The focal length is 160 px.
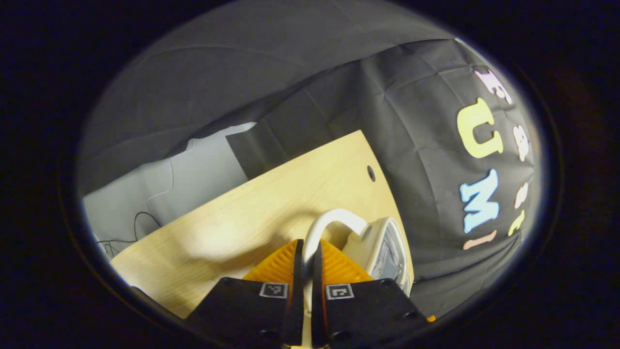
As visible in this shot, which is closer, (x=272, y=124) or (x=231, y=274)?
(x=231, y=274)

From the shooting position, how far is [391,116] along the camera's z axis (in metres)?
0.705

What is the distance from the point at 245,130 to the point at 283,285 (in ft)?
3.847

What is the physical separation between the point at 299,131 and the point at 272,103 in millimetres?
282

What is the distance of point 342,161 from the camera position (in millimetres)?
389

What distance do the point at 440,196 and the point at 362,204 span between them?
72.6 centimetres

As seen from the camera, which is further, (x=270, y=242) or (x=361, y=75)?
(x=361, y=75)

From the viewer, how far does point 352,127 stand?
0.836 m

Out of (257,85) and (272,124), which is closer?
(257,85)

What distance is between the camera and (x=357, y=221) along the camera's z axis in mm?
199

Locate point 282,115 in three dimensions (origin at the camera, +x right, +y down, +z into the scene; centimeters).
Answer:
(-19.5, -49.7, 99.8)

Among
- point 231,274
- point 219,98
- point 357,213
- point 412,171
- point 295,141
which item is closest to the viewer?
point 231,274

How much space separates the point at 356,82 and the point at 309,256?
95.5cm

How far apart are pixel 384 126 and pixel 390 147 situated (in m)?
0.137

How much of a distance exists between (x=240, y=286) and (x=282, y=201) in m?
0.151

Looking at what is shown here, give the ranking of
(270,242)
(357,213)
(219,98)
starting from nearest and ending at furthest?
1. (270,242)
2. (357,213)
3. (219,98)

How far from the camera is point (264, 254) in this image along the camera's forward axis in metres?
0.155

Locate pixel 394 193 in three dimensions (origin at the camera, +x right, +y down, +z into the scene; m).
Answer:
(0.514, 0.108, 0.838)

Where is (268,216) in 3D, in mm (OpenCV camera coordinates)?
(-51, 55, 181)

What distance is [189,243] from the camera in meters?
0.101

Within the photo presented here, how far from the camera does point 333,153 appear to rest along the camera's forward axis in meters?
0.375

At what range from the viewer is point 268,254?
15.7 cm

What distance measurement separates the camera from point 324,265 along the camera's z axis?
0.095 meters
